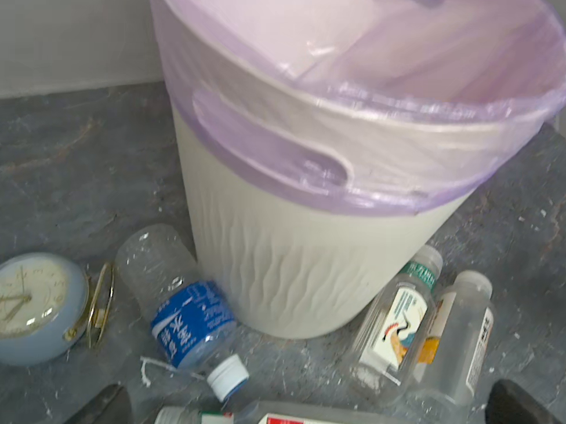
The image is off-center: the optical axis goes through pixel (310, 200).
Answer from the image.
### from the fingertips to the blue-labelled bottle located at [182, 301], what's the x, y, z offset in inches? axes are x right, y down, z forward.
(-4.4, 1.7, 9.6)

